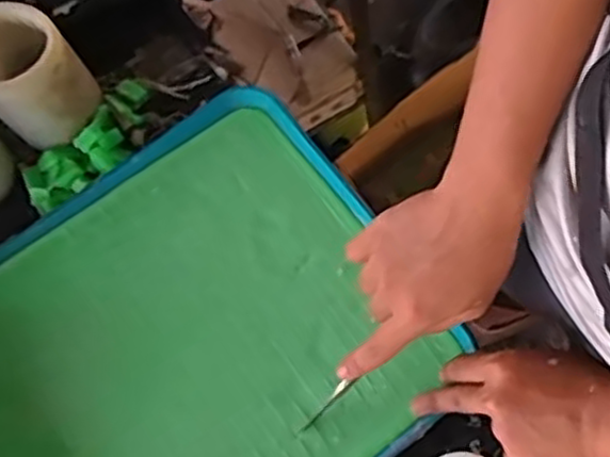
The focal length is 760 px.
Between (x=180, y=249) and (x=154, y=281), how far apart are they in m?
0.035

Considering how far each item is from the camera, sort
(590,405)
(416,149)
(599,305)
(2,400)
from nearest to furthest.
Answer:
(599,305) → (590,405) → (2,400) → (416,149)

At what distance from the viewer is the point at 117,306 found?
2.176ft

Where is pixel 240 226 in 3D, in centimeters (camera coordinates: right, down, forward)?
(-5.3, -0.1, 66.9)

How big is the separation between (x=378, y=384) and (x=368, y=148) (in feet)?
2.327

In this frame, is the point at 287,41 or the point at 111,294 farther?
the point at 287,41

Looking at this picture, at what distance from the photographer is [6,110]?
66.5 cm

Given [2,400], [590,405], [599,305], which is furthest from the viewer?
[2,400]

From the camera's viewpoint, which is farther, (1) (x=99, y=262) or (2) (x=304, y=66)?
(2) (x=304, y=66)

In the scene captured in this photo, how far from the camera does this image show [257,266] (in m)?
0.656

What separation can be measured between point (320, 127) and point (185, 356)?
590 mm

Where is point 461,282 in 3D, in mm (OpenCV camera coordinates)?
(105, 36, 497)

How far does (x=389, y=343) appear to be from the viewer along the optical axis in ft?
1.749

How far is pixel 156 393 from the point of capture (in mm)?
635

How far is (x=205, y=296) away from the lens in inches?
25.85

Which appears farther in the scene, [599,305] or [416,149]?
[416,149]

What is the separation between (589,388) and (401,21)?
1101 millimetres

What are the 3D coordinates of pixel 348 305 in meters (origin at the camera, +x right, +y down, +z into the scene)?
(0.038, 0.064, 0.633)

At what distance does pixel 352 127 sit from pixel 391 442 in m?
0.712

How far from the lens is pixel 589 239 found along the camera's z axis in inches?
16.45

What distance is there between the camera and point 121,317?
25.99 inches

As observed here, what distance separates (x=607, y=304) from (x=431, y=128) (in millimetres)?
963

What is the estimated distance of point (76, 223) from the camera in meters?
0.682
